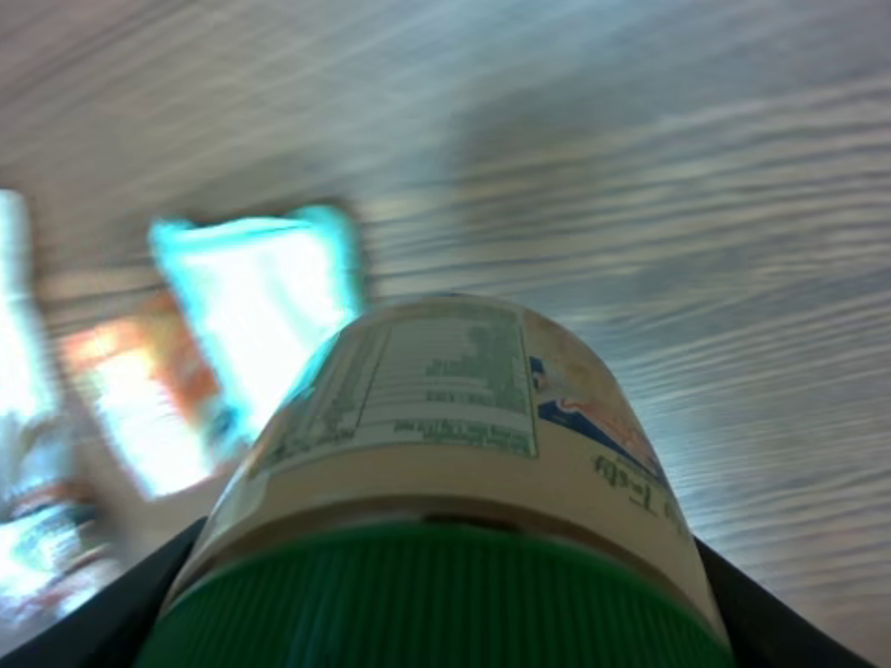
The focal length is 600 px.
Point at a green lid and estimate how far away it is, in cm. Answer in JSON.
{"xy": [390, 594], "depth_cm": 5.5}
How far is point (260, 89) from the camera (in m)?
0.233
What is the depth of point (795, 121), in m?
0.213
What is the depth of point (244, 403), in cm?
26.2
